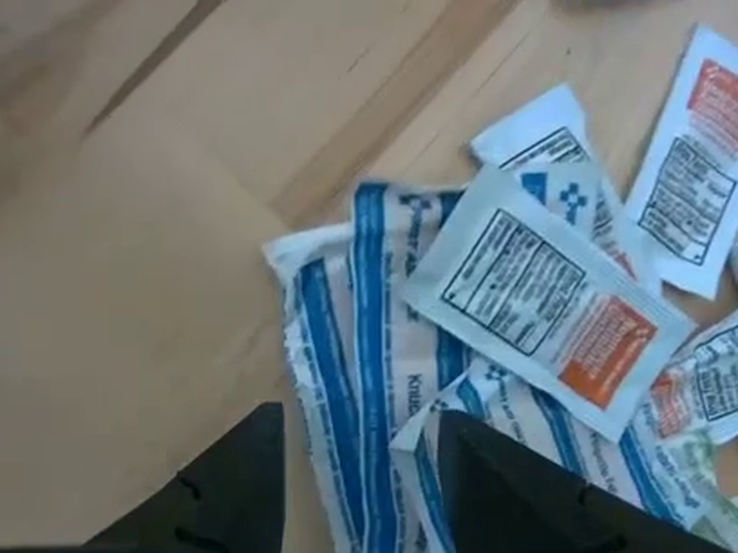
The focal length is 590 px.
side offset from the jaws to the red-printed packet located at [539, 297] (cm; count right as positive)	3.8
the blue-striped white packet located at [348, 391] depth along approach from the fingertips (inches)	0.4
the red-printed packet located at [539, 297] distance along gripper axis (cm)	2.5
